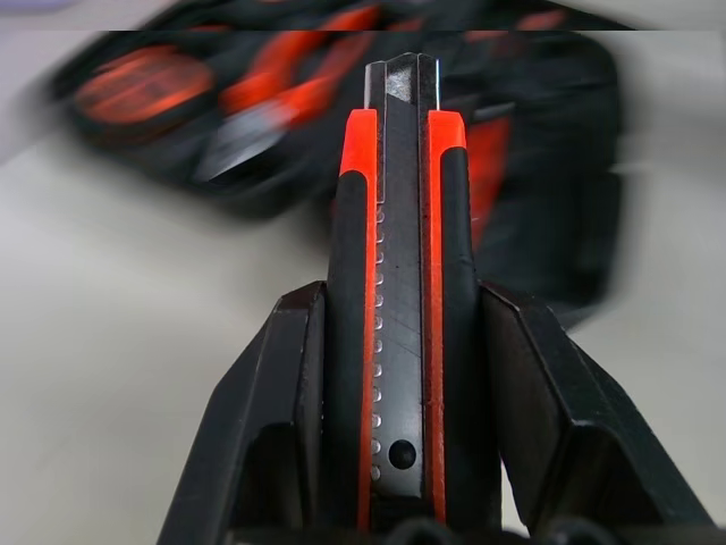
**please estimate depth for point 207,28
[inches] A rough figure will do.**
Looks like 10 inches.

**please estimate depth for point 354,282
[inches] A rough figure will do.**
Looks like 4 inches.

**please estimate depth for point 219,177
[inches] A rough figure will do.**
Looks like 8 inches.

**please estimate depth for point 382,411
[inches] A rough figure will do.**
Looks like 3 inches.

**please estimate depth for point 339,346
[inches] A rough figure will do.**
Looks like 3 inches.

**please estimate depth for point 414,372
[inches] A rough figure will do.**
Looks like 3 inches.

